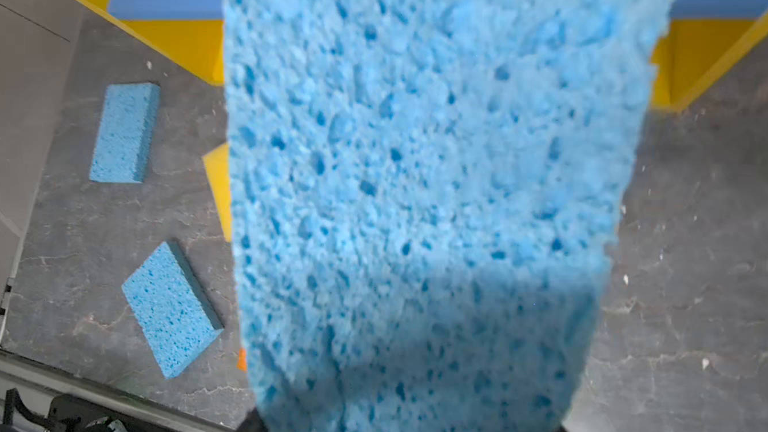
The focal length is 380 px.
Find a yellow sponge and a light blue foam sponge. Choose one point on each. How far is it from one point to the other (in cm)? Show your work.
Yellow sponge: at (215, 158), depth ≈ 42.8 cm
Light blue foam sponge: at (436, 106), depth ≈ 6.3 cm
Offset in the image plane ≈ 21.6 cm
Depth offset = 42.8 − 6.3 = 36.5 cm
Straight-line distance = √(offset in the image plane² + depth offset²) = √(21.6² + 36.5²) = 42.4 cm
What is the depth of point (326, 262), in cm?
7.1
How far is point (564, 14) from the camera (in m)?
0.059
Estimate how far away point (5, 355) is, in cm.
51.4
